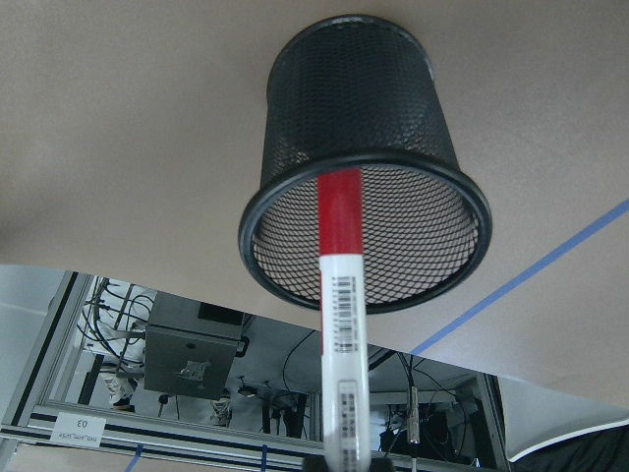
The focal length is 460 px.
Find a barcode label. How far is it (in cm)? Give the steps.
Position in the image: (344, 285)
Edges: (343, 277), (346, 352)
Span in the image = √((346 - 343)² + (352 - 277)²) = 75 px
True span ≈ 2.3 cm
Depth = focal length · true span / span in the image = 460 · 2.3 / 75 = 14.1 cm
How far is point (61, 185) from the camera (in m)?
0.286
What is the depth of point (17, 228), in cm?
31.7
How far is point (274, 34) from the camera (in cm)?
21.2
